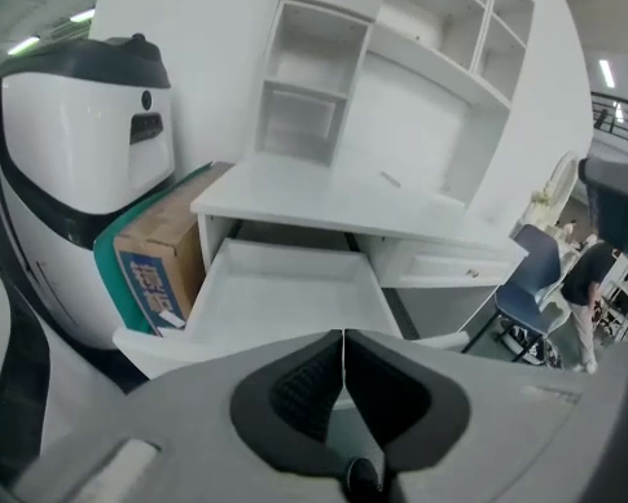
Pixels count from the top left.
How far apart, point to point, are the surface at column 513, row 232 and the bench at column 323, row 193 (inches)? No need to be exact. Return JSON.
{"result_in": 77}

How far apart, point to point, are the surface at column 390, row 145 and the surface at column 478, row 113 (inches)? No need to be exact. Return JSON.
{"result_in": 20}

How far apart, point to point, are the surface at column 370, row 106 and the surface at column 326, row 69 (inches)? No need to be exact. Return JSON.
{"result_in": 10}

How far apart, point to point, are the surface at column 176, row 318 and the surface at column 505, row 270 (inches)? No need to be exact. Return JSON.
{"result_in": 40}

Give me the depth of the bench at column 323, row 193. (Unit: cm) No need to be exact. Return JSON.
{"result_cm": 43}

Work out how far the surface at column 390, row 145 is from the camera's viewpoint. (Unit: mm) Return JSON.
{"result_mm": 783}

